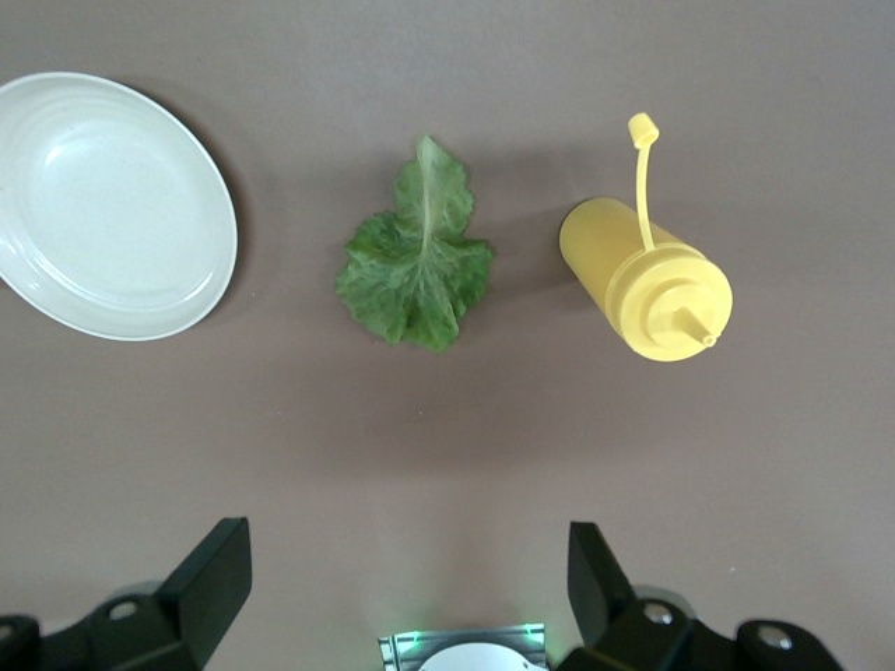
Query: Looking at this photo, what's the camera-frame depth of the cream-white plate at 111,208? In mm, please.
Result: 417 mm.
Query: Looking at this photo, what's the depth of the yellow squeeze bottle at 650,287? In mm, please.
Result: 286 mm.
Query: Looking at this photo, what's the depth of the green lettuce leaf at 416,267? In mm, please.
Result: 428 mm.
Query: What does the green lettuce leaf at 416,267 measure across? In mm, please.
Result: 108 mm.
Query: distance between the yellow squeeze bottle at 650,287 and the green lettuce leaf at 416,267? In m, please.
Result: 0.197 m.
